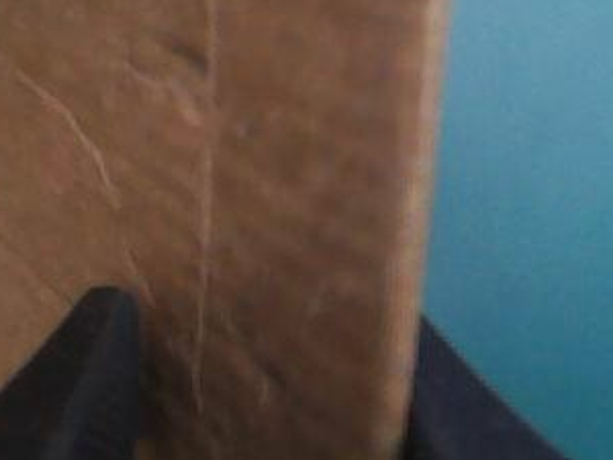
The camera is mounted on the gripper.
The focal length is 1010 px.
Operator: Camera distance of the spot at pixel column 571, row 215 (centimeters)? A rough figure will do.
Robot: 22 cm.
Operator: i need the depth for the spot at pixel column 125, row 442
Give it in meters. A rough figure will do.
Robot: 0.11 m.
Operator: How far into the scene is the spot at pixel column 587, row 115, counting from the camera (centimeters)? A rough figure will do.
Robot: 22 cm.
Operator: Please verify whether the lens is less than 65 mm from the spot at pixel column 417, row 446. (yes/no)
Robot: No.
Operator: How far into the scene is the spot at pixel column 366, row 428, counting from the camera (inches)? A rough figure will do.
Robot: 4 in.
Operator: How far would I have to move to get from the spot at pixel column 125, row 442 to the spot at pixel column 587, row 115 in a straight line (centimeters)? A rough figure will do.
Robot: 14 cm.
